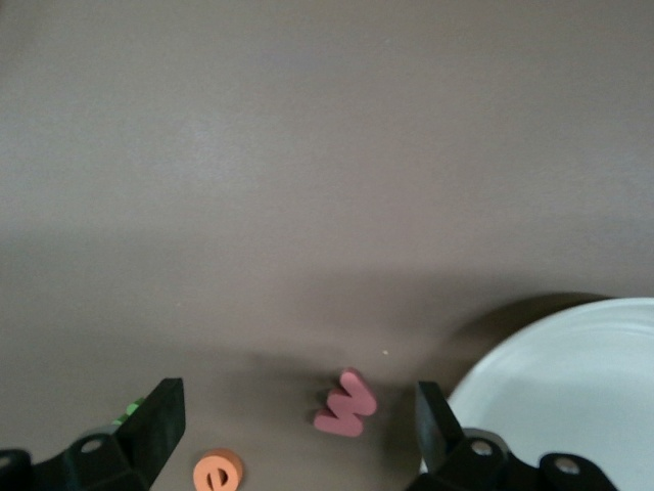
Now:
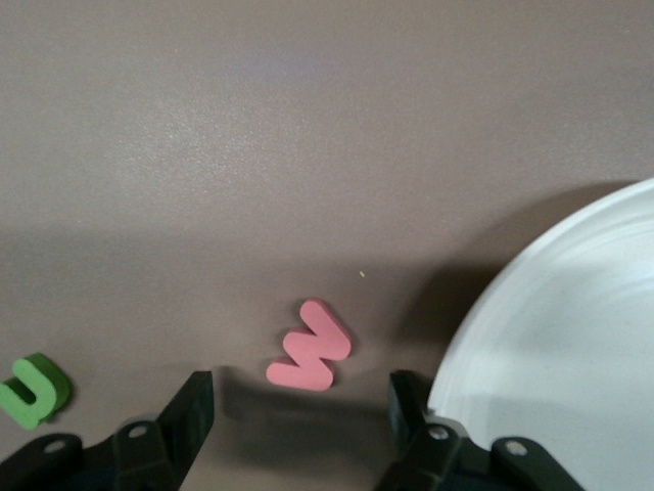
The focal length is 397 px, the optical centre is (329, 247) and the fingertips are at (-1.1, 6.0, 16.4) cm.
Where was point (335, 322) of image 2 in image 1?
[366, 388]
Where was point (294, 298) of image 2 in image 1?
[334, 367]
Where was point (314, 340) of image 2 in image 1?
[349, 400]
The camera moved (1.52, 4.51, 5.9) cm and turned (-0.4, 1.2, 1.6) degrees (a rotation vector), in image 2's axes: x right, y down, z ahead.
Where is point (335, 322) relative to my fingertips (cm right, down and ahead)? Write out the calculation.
Same point in image 1: (366, 388)
Lens distortion: small
Without the rotation = (366, 388) rotated by (0.4, -1.2, -1.6) degrees = (361, 384)
Shift in y = 384 − 322 = 62 px
Pixels from centre = 384 − 247 = 137 px
Depth = (focal length × move down − pixels from centre × move ahead) ÷ shift = (397 × 4.51 − 137 × 5.9) ÷ 62 = (1790.47 − 808.3) ÷ 62 = 982.17 ÷ 62 = 15.8 cm
Right of the camera = (x − centre x) × depth ÷ focal length = (335 − 329) × 15.8 ÷ 397 = 0.2 cm
Down from the camera = (y − centre y) × depth ÷ focal length = (322 − 247) × 15.8 ÷ 397 = 3.0 cm
From the fingertips = (right, down, depth) − fingertips = (0.2, 3.0, 15.8) − (-1.1, 6.0, 16.4) = (1.3, -3.0, -0.6) cm
Between the fingers? no
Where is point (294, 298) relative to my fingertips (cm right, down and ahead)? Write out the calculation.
Same point in image 1: (334, 367)
Lens distortion: small
Without the rotation = (334, 367) rotated by (0.4, -1.2, -1.6) degrees = (329, 364)
Shift in y = 364 − 298 = 66 px
Pixels from centre = 364 − 247 = 117 px
Depth = (focal length × move down − pixels from centre × move ahead) ÷ shift = (397 × 4.51 − 117 × 5.9) ÷ 66 = (1790.47 − 690.3) ÷ 66 = 1100.17 ÷ 66 = 16.7 cm
Right of the camera = (x − centre x) × depth ÷ focal length = (294 − 329) × 16.7 ÷ 397 = -1.5 cm
Down from the camera = (y − centre y) × depth ÷ focal length = (298 − 247) × 16.7 ÷ 397 = 2.1 cm
From the fingertips = (right, down, depth) − fingertips = (-1.5, 2.1, 16.7) − (-1.1, 6.0, 16.4) = (-0.4, -3.9, 0.3) cm
Between the fingers? no
